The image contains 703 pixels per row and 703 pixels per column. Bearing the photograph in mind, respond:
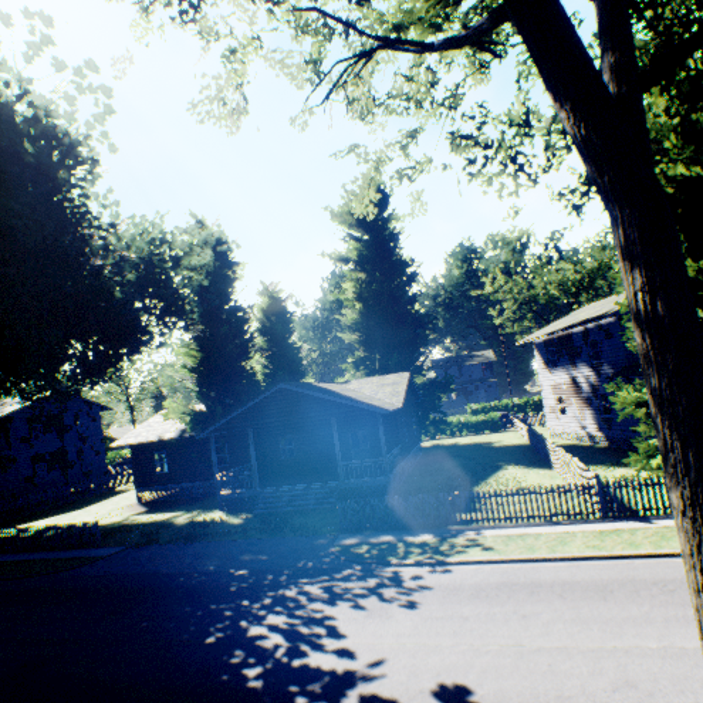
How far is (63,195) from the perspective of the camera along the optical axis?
25.2 meters

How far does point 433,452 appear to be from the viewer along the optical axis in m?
37.8

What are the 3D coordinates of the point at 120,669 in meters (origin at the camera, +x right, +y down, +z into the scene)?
(-5.20, 7.16, 9.63)

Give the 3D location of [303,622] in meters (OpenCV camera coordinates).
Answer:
(-1.19, 6.69, 10.77)

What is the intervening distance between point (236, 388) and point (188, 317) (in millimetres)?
6124

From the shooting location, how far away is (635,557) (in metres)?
12.2

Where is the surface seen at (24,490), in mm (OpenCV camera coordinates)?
(-28300, 12158, 37646)

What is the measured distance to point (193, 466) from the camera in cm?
3165

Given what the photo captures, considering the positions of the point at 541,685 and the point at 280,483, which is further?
the point at 280,483

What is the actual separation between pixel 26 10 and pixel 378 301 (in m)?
28.4

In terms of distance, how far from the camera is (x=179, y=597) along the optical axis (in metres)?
13.4

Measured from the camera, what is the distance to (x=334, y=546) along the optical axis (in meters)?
16.1

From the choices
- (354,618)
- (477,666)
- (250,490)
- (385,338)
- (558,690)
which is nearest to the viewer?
(558,690)

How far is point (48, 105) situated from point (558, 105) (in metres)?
27.5

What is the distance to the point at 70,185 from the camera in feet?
75.1

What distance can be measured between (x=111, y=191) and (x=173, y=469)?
18915 millimetres

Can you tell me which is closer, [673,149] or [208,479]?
[673,149]

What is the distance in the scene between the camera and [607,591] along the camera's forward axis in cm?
1055

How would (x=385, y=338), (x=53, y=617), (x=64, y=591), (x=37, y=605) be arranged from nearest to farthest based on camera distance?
(x=53, y=617)
(x=37, y=605)
(x=64, y=591)
(x=385, y=338)

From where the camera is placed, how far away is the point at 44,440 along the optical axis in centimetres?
4038

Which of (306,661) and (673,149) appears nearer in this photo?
(306,661)

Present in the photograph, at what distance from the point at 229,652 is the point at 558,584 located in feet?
26.5

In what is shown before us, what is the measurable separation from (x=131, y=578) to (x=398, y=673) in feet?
38.1
